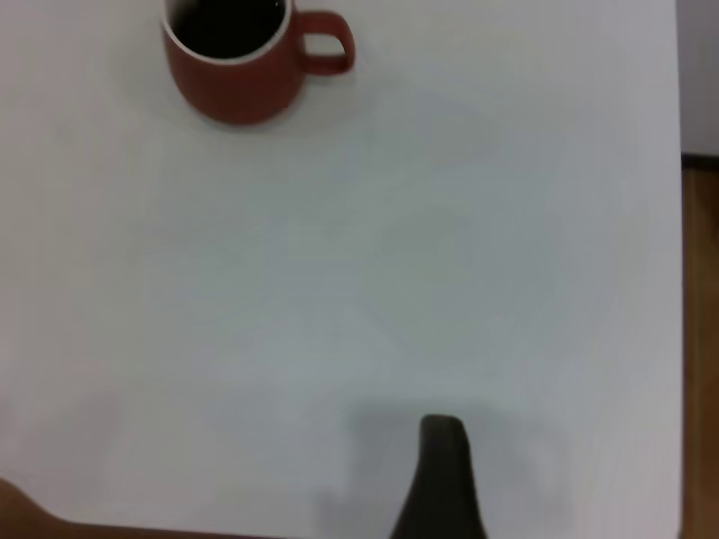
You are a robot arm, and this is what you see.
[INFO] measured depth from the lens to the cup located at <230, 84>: 44cm.
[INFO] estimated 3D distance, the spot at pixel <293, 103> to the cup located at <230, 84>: 8cm.
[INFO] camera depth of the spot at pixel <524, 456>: 47cm.
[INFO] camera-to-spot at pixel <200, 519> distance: 45cm.
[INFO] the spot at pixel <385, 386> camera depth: 47cm.
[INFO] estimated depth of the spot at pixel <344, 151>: 51cm.
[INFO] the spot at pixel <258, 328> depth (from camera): 47cm.
